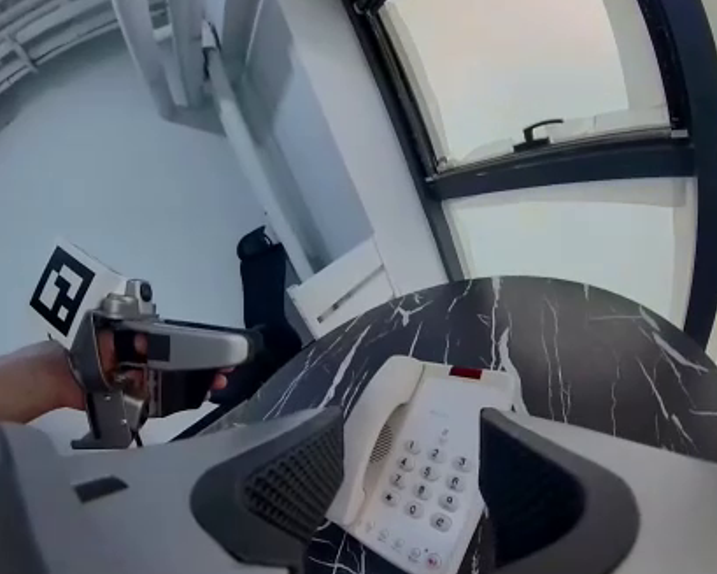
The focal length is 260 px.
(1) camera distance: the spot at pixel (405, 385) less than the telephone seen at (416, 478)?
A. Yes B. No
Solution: B
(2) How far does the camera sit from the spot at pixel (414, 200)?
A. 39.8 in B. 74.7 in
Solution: A
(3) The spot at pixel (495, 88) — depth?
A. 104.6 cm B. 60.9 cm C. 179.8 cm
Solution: B
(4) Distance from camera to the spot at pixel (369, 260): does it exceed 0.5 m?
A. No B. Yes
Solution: B
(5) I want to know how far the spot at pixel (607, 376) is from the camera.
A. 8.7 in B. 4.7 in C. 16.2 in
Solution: A
